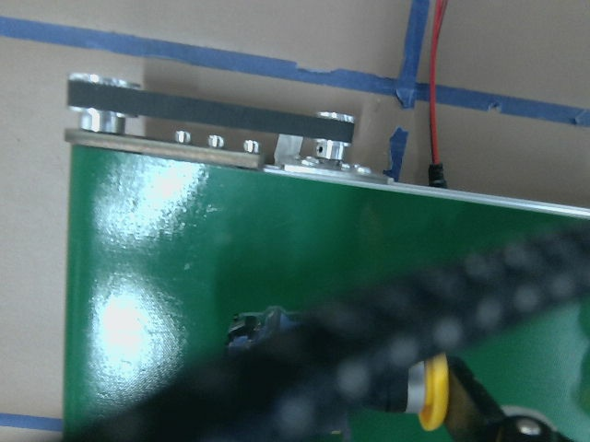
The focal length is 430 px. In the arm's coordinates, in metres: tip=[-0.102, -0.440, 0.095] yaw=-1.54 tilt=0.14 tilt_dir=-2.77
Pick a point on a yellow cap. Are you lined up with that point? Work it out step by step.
Yellow cap: at (433, 414)
Spot straight below the gripper: (330, 375)
Error right in the image ≈ 0.032 m
Error up in the image ≈ -0.003 m
Image right, in the arm's axes = (cos(yaw), sin(yaw)) = (cos(-1.54), sin(-1.54)) = (0.031, -1.000)
Image up, in the arm's axes = (-sin(yaw), cos(yaw)) = (1.000, 0.031)
Move = error right · image right + error up · image up = 0.032 · (0.031, -1.000) + (-0.003) · (1.000, 0.031) = (-0.002, -0.032) m
Target = tip + move = (-0.102, -0.440) + (-0.002, -0.032) = (-0.104, -0.472) m
Length of the move = √((-0.002)² + (-0.032)²) = 0.032 m
Lined up (within 0.02 m)? 0.032 ≥ 0.02, so no
